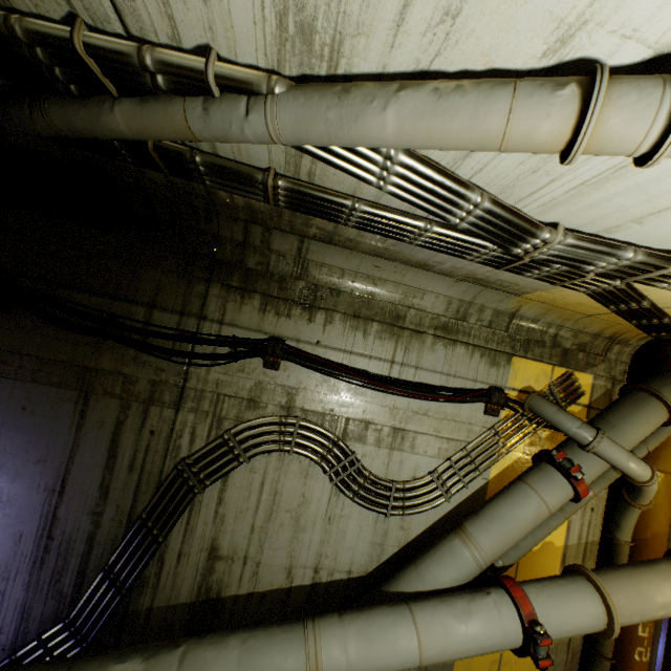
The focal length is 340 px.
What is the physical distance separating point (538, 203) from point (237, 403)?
3.55 m

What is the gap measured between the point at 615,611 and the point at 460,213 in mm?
4215

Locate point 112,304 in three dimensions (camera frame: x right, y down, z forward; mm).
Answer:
(-2575, -357, 3877)

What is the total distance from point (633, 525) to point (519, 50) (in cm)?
594

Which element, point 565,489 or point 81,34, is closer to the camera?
point 81,34

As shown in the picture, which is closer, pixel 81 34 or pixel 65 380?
pixel 81 34

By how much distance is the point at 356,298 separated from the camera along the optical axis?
14.2ft

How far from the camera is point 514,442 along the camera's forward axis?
14.9ft

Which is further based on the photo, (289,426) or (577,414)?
(577,414)

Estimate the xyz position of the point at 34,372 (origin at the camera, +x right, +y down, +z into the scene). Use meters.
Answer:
(-3.35, 0.41, 3.73)

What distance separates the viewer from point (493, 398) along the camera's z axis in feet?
14.6

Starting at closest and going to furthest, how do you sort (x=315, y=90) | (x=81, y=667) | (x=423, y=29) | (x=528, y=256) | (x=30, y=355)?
(x=423, y=29) → (x=315, y=90) → (x=528, y=256) → (x=81, y=667) → (x=30, y=355)

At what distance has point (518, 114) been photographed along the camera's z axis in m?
1.25

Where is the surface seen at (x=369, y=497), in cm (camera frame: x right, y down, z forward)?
(43, 203, 420)

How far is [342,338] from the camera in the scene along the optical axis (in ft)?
14.1

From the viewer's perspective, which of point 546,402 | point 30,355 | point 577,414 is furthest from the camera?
point 577,414

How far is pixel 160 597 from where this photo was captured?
3.87 meters

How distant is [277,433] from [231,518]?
1123 mm

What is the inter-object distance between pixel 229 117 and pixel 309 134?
1.37 feet

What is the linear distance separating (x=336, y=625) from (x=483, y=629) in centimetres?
141

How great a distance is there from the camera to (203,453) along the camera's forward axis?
12.8ft

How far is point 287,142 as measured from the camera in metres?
1.65

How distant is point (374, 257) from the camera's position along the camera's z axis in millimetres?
3959
